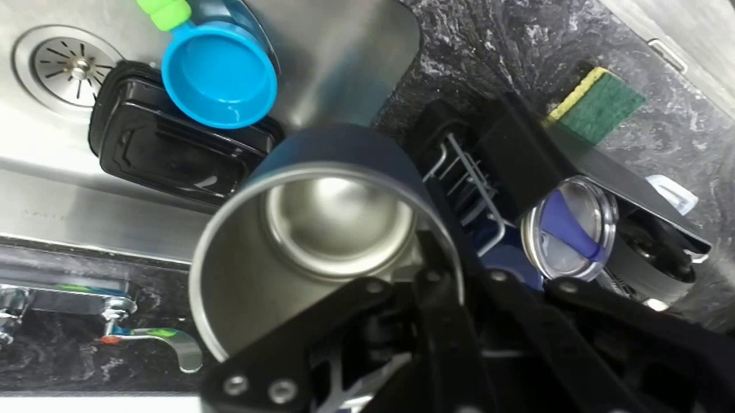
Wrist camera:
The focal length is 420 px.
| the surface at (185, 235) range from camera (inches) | 24 |
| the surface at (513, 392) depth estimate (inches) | 3 |
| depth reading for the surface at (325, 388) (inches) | 4 |
